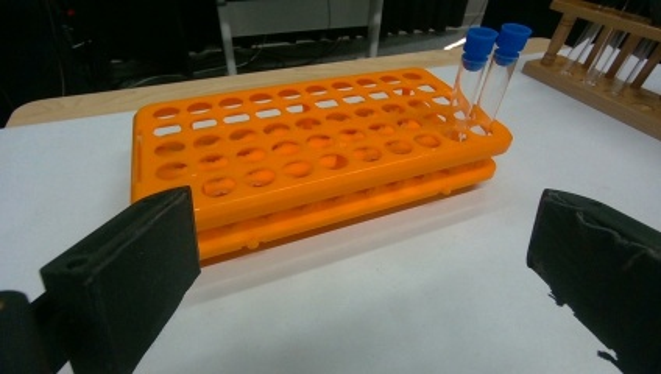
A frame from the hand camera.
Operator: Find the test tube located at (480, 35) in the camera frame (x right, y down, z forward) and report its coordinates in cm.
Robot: (8.2, -8.3, 18.3)
